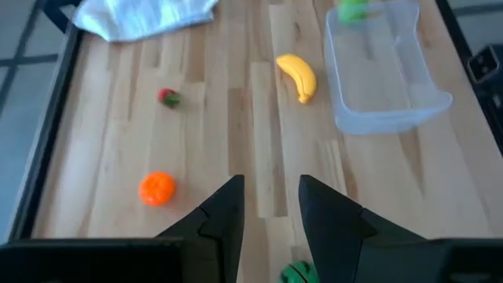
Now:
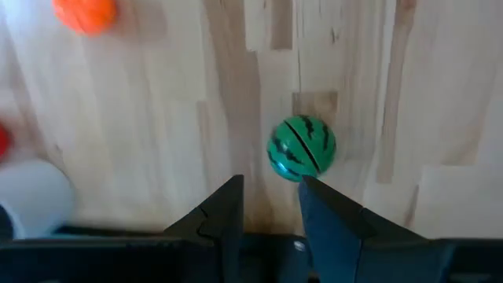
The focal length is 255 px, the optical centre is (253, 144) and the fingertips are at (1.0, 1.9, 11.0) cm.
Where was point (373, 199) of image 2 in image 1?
out of view
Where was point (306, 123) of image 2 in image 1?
[305, 265]
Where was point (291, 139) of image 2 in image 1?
[295, 277]
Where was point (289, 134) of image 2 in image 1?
[294, 273]
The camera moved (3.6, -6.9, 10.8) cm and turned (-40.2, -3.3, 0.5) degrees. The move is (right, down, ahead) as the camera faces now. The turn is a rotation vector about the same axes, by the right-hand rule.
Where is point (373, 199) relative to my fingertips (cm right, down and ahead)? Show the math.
Same point in image 1: out of view, so can't triangulate
Estimated depth ≈ 27.6 cm
Right of the camera = (x - centre x) · depth / focal length = (373 - 253) · 27.6 / 255 = 13.0 cm
Down from the camera = (y - centre y) · depth / focal length = (199 - 144) · 27.6 / 255 = 6.0 cm
Offset = (right, down, depth) - fingertips = (13.0, 6.0, 27.6) - (1.0, 1.9, 11.0) = (12.0, 4.1, 16.6) cm
Between the fingers? no
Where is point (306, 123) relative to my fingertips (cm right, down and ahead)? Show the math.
Same point in image 1: (305, 265)
Lens distortion: small
With the camera's turn undone = (305, 265) rotated by (40.2, 3.3, -0.5) degrees = (317, 76)
Disparity in y = 76 - 123 = -47 px
Pixels from centre = 76 - 144 = -68 px
Depth = (focal length · move down - pixels from centre · move ahead) / disparity = (255 · (-6.9) - (-68) · 10.8) / (-47) = (-1759.5 - (-734.4)) / (-47) = -1025.1 / (-47) = 21.8 cm
Right of the camera = (x - centre x) · depth / focal length = (306 - 253) · 21.8 / 255 = 4.5 cm
Down from the camera = (y - centre y) · depth / focal length = (123 - 144) · 21.8 / 255 = -1.8 cm
Offset = (right, down, depth) - fingertips = (4.5, -1.8, 21.8) - (1.0, 1.9, 11.0) = (3.5, -3.7, 10.8) cm
Between the fingers? no
